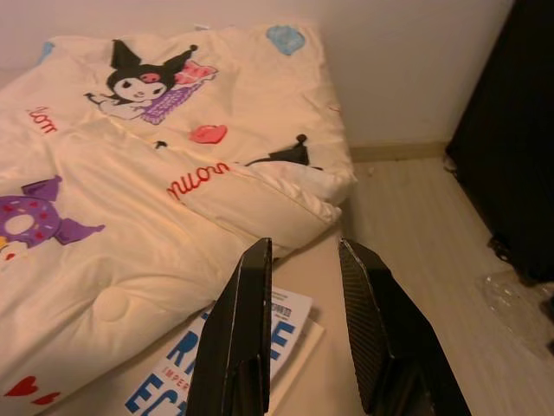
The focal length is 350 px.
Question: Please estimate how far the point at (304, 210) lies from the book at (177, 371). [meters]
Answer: 0.233 m

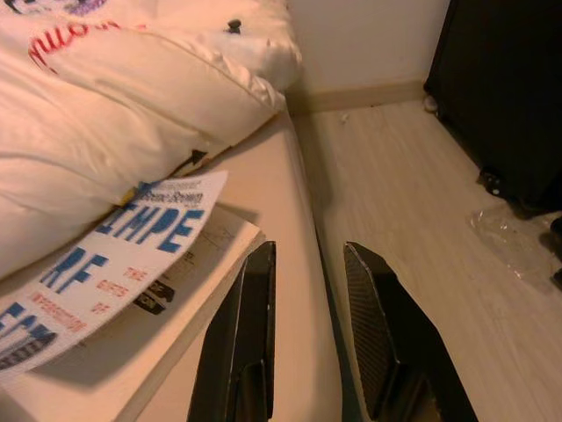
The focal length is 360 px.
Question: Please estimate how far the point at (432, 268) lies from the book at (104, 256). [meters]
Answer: 0.656 m

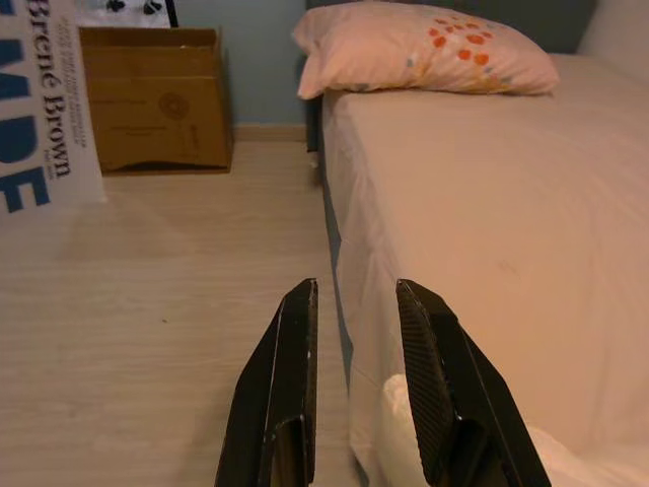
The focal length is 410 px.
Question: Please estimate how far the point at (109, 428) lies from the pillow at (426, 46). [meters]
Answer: 1.034 m

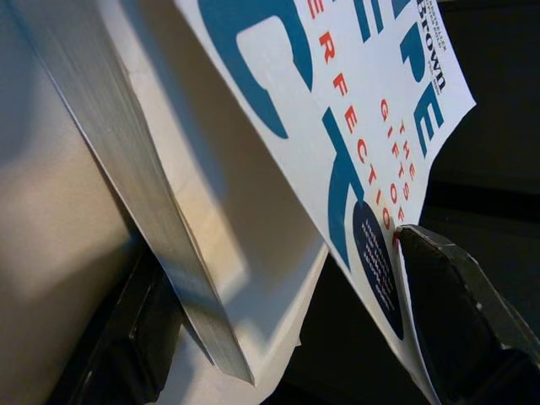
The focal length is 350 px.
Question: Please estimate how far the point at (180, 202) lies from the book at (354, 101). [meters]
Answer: 0.060 m

